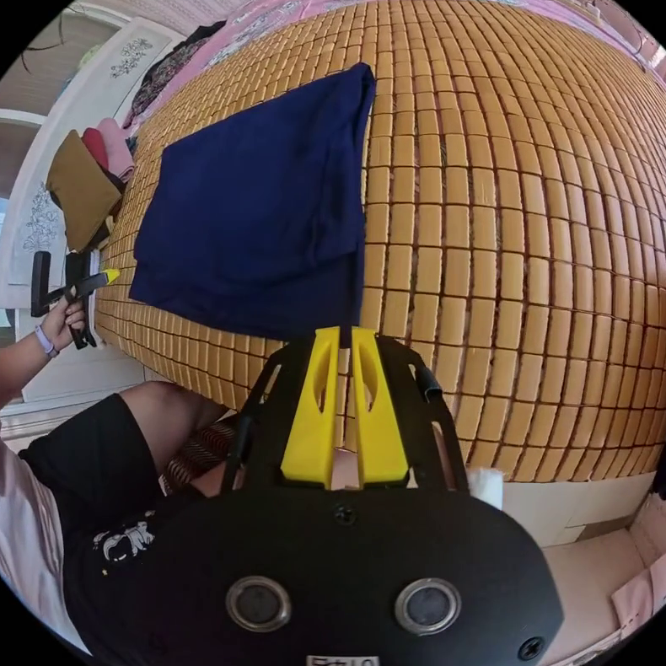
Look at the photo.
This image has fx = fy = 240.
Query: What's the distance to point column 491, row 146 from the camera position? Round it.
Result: Roughly 14 centimetres from the viewpoint.
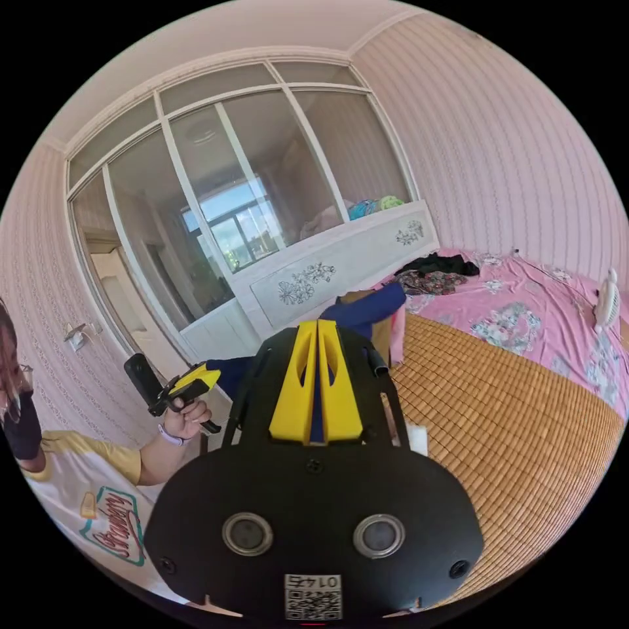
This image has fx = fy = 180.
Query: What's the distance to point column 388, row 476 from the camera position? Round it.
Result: Roughly 4 centimetres from the viewpoint.
